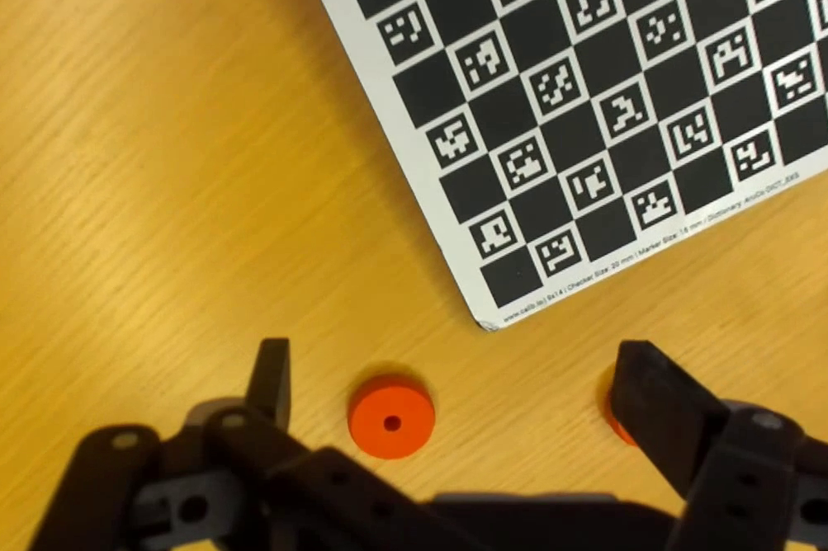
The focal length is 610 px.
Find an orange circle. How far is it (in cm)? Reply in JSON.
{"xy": [392, 443], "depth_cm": 25.4}
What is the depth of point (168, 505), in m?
0.11
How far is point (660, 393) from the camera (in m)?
0.14
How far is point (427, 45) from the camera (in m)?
0.20
